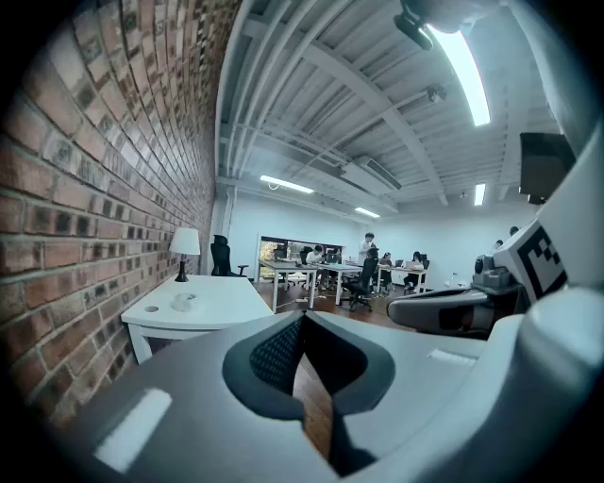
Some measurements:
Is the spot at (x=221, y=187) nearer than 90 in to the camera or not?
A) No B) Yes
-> A
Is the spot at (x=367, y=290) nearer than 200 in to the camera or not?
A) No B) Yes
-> B
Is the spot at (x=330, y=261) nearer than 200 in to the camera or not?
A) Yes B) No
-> A
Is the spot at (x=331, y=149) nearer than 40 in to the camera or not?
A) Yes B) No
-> B
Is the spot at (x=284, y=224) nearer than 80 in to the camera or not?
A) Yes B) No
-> B
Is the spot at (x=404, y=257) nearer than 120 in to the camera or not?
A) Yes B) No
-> B
